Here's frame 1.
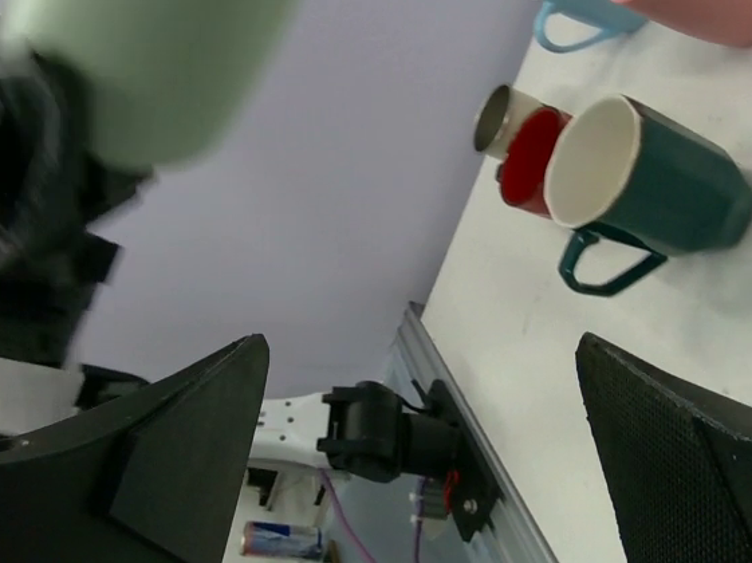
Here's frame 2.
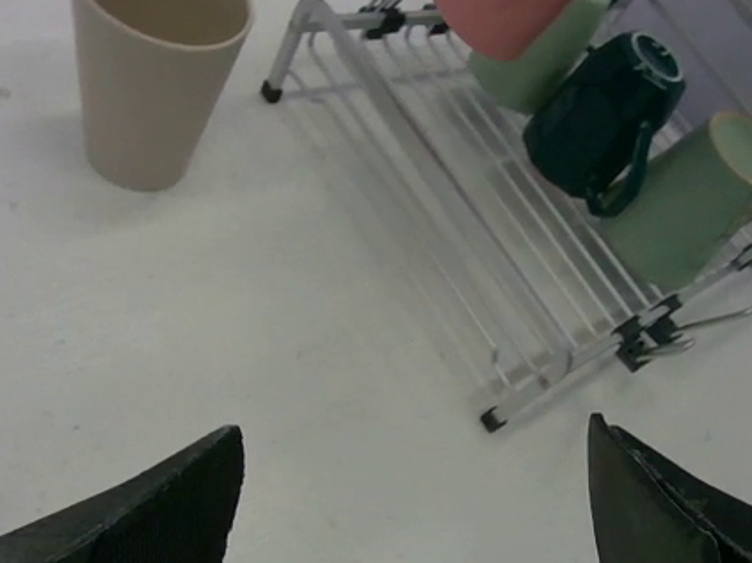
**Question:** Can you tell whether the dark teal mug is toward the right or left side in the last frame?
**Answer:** right

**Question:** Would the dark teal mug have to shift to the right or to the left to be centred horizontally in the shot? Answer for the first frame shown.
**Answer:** left

